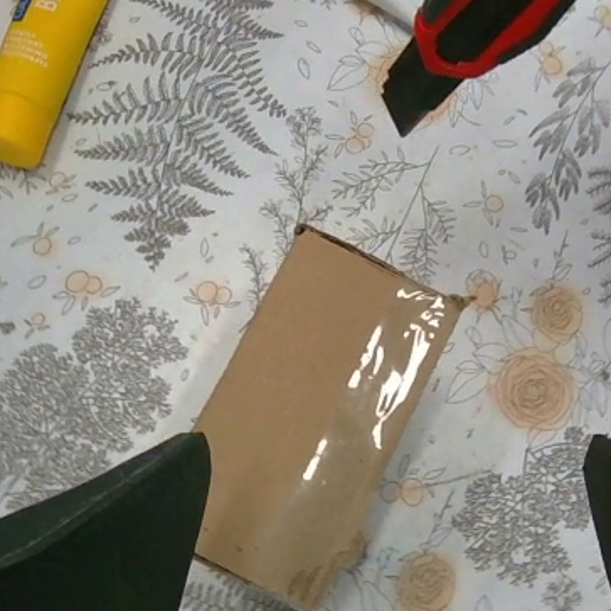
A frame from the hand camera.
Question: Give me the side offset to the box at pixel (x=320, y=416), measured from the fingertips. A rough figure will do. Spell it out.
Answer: left by one inch

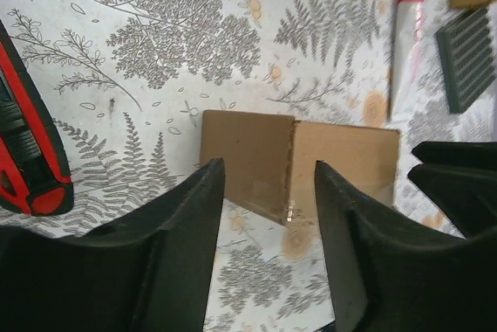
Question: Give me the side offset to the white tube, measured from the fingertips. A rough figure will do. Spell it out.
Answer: right by six inches

